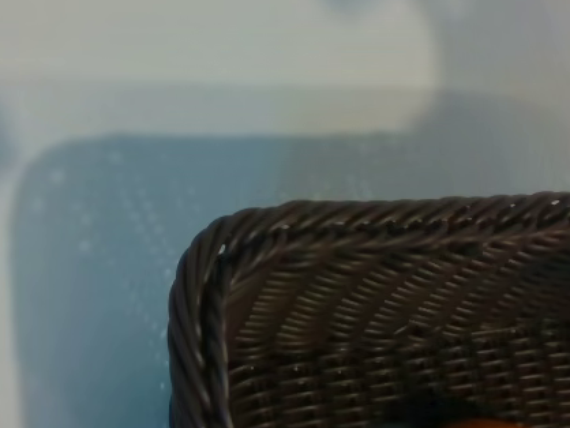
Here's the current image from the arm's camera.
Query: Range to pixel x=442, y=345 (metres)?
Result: 0.171 metres
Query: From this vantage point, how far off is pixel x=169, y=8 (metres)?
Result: 0.173 metres
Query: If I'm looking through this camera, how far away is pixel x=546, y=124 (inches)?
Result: 8.8 inches
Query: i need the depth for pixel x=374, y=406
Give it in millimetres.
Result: 162 millimetres
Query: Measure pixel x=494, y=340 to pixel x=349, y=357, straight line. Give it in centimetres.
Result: 4.0 centimetres
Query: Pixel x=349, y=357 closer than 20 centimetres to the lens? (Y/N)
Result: Y
